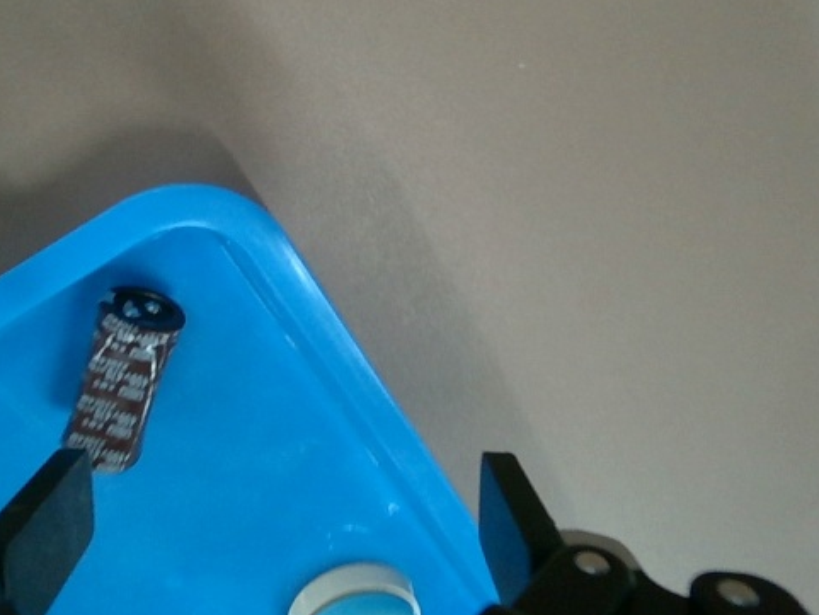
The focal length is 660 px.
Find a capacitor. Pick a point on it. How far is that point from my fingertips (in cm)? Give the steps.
Where the fingertips would meet: at (285, 488), depth: about 16.4 cm
Capacitor: at (125, 379), depth: about 22.2 cm
Forward = object depth - fingertip depth = 22.2 - 16.4 = 5.8 cm
Right of the fingertips: about -5.8 cm
Down from the fingertips: about -1.5 cm
Total distance = sqrt(forward^2 + right^2 + down^2) = sqrt(5.8^2 + (-5.8)^2 + (-1.5)^2) = 8.3 cm
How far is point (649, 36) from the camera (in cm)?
24.6
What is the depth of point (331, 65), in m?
0.225
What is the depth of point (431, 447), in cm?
29.8
